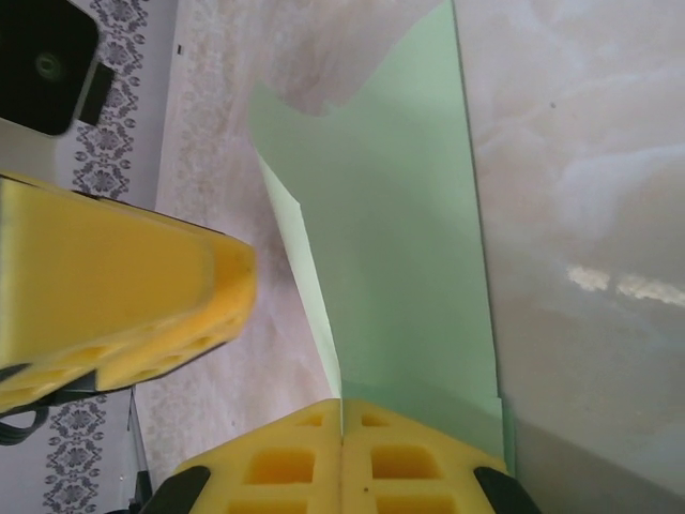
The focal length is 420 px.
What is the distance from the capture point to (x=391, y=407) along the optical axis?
10.2cm

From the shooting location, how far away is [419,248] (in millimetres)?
106

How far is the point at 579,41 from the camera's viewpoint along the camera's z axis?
0.078 meters

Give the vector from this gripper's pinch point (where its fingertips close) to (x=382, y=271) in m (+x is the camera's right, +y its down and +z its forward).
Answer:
(0.010, -0.033, 0.020)

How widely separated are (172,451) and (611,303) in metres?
0.348

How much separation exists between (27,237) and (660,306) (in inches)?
4.03

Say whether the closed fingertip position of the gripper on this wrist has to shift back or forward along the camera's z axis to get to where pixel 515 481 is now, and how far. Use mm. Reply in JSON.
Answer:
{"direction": "back", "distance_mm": 34}

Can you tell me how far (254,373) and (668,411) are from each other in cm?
16.8

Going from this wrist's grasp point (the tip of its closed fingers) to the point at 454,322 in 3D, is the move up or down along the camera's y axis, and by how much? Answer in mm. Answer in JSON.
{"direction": "up", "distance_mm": 22}

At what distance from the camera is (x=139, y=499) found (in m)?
0.388

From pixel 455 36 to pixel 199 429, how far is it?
0.266 m

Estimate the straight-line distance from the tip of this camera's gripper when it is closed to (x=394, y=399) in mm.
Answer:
15

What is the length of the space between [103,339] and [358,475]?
51mm

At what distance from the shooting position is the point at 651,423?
0.205 ft

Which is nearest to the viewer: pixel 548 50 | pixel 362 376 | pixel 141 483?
pixel 548 50

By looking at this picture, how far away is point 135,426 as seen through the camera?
50.0 cm

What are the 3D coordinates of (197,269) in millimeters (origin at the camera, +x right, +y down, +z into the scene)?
(-30, 2, 87)

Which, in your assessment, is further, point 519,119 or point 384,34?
point 384,34

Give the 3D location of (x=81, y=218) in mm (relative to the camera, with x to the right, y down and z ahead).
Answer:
(-48, -8, 77)

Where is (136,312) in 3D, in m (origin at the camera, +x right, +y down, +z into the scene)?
(-0.038, 0.009, 0.078)

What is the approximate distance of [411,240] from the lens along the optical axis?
10.8 cm

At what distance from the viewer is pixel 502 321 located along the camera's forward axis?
0.086 metres

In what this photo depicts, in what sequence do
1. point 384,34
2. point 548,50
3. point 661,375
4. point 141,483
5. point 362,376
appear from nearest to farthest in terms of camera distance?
point 661,375
point 548,50
point 362,376
point 384,34
point 141,483

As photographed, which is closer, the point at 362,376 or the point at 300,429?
the point at 300,429

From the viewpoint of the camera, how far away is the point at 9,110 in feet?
0.387

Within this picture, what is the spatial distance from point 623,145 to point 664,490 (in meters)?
0.053

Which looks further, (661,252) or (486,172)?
(486,172)
